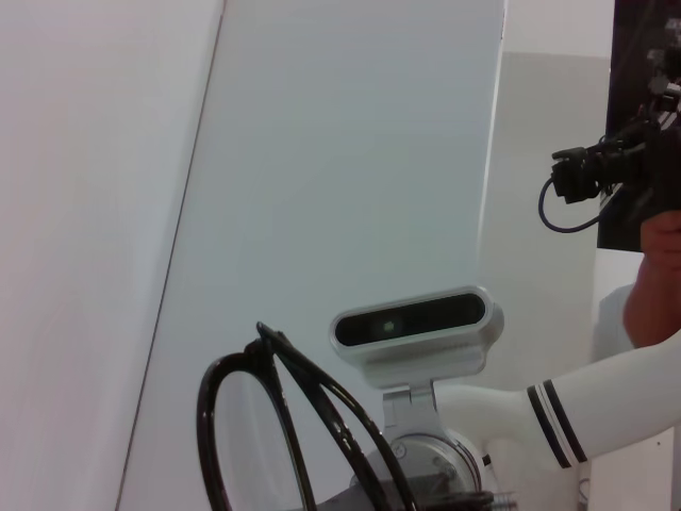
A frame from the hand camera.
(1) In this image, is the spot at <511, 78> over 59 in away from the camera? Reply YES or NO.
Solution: YES
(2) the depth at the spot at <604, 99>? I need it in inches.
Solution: 77.1 in
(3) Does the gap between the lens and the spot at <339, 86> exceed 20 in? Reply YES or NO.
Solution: YES
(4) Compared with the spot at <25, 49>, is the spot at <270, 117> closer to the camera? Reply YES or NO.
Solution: NO
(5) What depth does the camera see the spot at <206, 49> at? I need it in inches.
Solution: 34.8 in
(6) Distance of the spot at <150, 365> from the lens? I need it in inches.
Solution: 32.8 in
